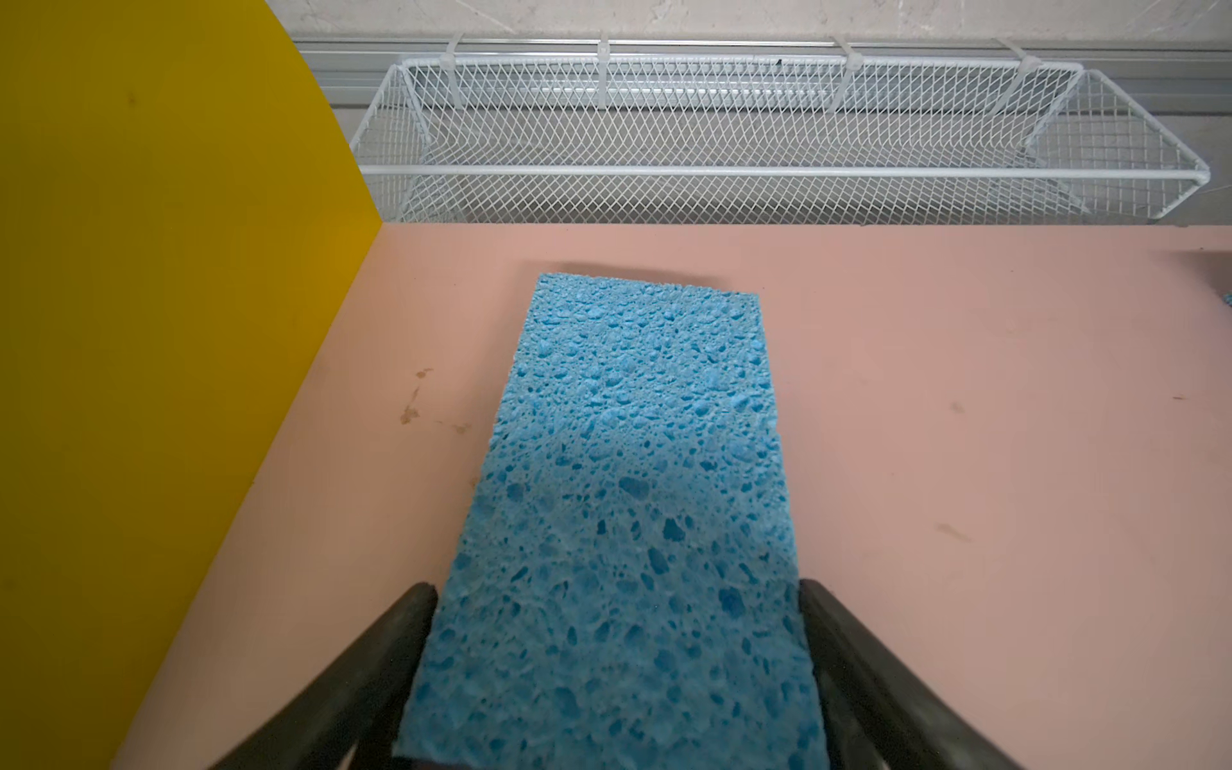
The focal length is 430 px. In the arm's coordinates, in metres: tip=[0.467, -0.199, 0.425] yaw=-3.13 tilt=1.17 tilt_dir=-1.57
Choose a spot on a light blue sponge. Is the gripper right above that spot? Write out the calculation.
Light blue sponge: pixel (597, 522)
Where the gripper would land: (612, 615)
Gap right in the image ~ -0.003 m
Gap up in the image ~ 0.013 m
Image right, in the arm's axes = (cos(yaw), sin(yaw)) = (cos(-3.13), sin(-3.13)) = (-1.000, -0.012)
Image up, in the arm's axes = (-sin(yaw), cos(yaw)) = (0.012, -1.000)
Move = gap right * image right + gap up * image up = -0.003 * (-1.000, -0.012) + 0.013 * (0.012, -1.000) = (0.003, -0.013) m
Goal = tip + move = (0.467, -0.199) + (0.003, -0.013) = (0.470, -0.212) m
Length of the move = sqrt(0.003**2 + (-0.013)**2) = 0.013 m
Lined up (within 0.02 m)? 0.013 < 0.02, so yes
